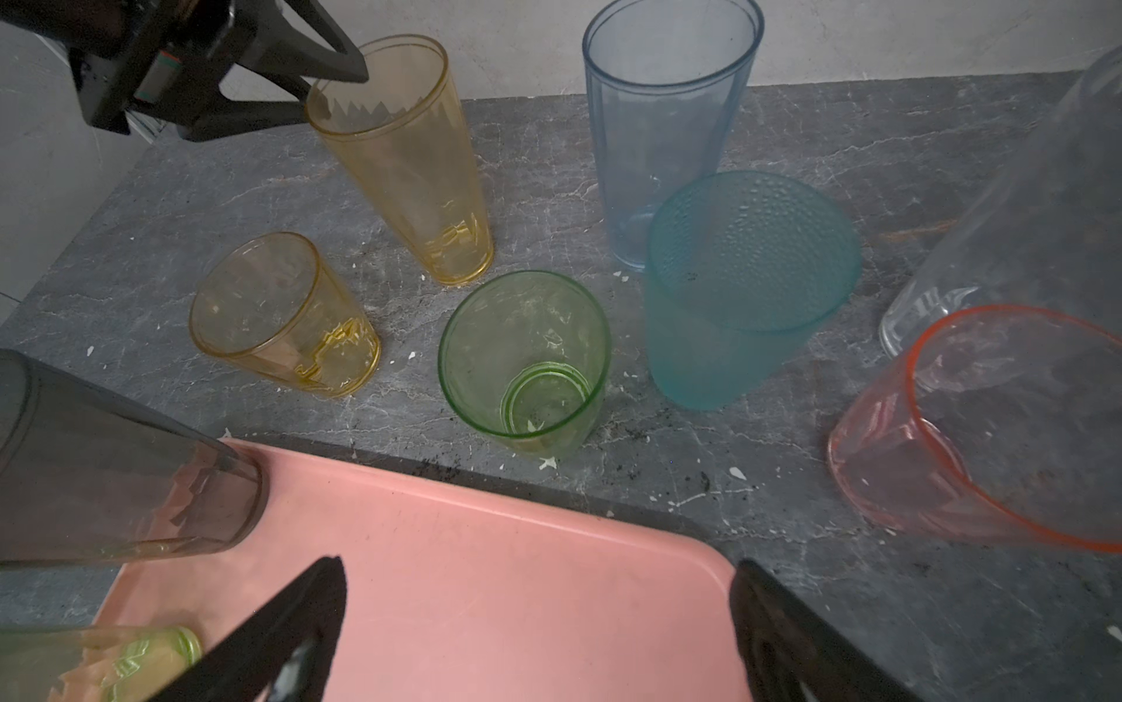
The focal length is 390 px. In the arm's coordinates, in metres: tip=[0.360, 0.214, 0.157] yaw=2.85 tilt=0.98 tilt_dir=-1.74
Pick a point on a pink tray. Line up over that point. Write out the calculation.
Pink tray: pixel (486, 595)
Where the gripper would land: (577, 579)
Offset right in the image ~ -0.052 m
Offset up in the image ~ -0.007 m
Image right, in the arm's axes = (cos(yaw), sin(yaw)) = (cos(2.85), sin(2.85)) = (-0.958, 0.287)
Image up, in the arm's axes = (-sin(yaw), cos(yaw)) = (-0.287, -0.958)
Move = offset right * image right + offset up * image up = -0.052 * (-0.958, 0.287) + (-0.007) * (-0.287, -0.958) = (0.052, -0.008) m
Target = tip + move = (0.360, 0.214) + (0.052, -0.008) = (0.412, 0.206) m
Distance to move = sqrt(0.052**2 + (-0.008)**2) = 0.053 m
Already lined up (within 0.02 m)? 0.053 >= 0.02, so no
